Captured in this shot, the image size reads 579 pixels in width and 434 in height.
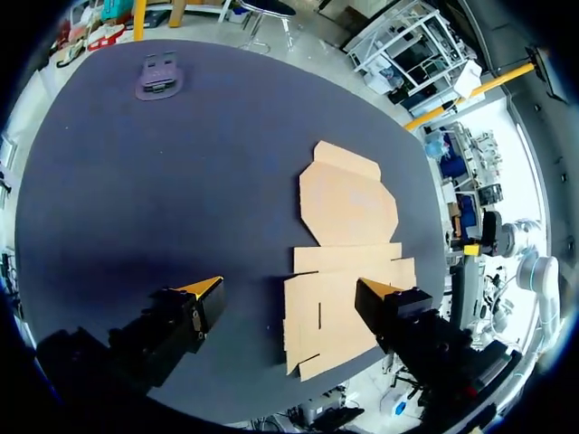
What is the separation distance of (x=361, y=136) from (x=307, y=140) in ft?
0.561

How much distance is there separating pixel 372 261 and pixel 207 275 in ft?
0.918

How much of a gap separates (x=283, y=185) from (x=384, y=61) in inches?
120.89

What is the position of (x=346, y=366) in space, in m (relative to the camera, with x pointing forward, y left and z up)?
(0.255, -0.103, -0.286)

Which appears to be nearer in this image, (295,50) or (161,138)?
(161,138)

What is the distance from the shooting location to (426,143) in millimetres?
2921

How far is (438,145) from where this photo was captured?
263.9cm

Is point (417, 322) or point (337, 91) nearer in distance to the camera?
point (417, 322)

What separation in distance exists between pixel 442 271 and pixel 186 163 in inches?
32.92

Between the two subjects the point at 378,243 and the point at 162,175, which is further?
the point at 378,243

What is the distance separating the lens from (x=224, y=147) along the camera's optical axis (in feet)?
0.777

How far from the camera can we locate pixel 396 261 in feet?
1.199

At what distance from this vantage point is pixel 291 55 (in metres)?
1.589

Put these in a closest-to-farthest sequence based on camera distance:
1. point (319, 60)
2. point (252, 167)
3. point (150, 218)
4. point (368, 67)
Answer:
point (150, 218) < point (252, 167) < point (319, 60) < point (368, 67)

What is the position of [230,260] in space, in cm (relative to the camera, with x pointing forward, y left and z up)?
(21.2, 7.2, -5.8)

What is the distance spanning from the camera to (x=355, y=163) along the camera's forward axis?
35.6 centimetres

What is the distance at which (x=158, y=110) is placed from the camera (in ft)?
0.640

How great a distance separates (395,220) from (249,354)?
39.1 cm

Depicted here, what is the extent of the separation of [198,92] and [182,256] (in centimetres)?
24.1

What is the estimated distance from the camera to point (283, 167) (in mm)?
275

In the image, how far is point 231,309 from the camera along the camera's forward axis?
0.198m

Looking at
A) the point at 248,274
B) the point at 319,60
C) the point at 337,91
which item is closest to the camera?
the point at 248,274

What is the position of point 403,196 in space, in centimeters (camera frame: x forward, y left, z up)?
(44.1, -29.8, 4.0)
